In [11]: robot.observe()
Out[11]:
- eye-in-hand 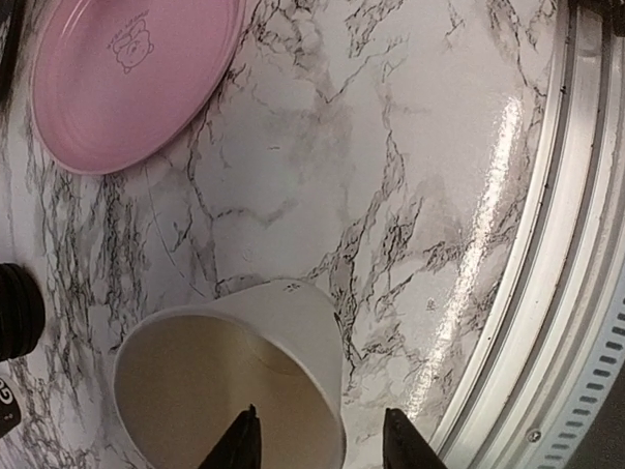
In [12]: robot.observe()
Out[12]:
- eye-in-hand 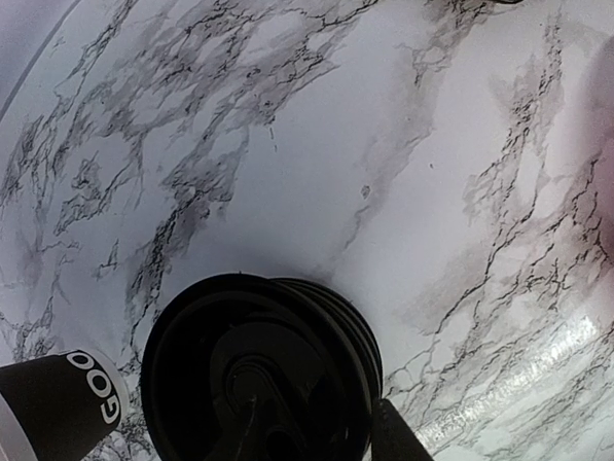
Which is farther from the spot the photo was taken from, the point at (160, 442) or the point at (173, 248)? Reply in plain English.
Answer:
That's the point at (173, 248).
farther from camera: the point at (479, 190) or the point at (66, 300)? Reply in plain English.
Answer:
That would be the point at (66, 300).
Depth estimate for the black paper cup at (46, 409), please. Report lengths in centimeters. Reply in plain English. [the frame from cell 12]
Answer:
Roughly 13.8cm from the viewpoint.
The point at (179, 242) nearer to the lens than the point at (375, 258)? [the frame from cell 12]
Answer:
nope
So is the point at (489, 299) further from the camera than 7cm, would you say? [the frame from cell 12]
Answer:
yep
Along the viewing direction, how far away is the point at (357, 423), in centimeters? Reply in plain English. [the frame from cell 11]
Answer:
The camera is 20.7cm from the point at (357, 423).
